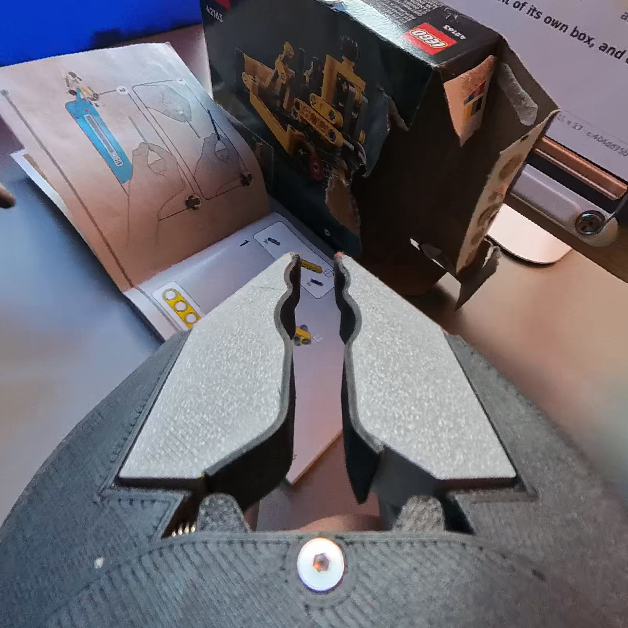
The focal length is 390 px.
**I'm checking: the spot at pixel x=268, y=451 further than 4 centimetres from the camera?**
yes

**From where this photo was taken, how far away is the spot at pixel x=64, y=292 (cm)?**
The spot at pixel x=64, y=292 sits about 19.3 centimetres away.

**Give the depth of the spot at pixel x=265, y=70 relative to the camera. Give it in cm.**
I'd say 18.9 centimetres.

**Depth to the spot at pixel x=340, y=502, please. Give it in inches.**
The camera is 6.4 inches from the spot at pixel x=340, y=502.

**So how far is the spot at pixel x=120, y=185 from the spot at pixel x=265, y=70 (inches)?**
roughly 3.6 inches

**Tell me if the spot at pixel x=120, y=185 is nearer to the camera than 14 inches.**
yes

